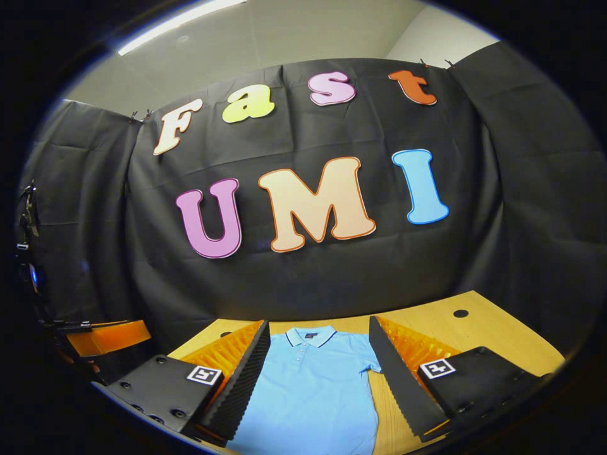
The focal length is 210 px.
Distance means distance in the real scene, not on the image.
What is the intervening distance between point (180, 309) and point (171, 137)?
0.877 meters

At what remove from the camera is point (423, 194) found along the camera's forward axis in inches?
23.81

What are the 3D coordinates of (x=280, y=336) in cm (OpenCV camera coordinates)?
(-8.7, 42.5, 60.4)

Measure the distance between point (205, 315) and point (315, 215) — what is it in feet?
2.226

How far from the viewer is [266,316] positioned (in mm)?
716

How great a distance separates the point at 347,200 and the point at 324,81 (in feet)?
2.060

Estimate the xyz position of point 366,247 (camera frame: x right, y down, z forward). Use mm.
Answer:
(208, 74, 644)

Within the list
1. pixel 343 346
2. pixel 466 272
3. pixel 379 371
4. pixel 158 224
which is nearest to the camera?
pixel 379 371

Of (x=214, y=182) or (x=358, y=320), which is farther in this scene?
(x=214, y=182)

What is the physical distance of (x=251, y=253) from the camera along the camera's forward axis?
0.695m

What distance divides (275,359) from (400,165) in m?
0.816

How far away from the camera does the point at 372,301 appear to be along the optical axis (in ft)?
2.118

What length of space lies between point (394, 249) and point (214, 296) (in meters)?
0.723

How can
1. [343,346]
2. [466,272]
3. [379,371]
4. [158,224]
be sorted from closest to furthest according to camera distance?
[379,371]
[343,346]
[466,272]
[158,224]

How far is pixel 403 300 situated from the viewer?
0.624 m

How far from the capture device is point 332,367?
0.387 meters

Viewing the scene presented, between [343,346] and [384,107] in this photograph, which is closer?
[343,346]

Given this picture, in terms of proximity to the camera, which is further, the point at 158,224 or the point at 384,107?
the point at 158,224

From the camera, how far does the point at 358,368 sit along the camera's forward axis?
0.364 m

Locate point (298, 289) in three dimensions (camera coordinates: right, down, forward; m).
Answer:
(-0.021, 0.246, 0.685)

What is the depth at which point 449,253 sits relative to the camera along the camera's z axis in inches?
23.19

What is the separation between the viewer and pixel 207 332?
63.4cm

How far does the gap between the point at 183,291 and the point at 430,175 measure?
110.4 cm
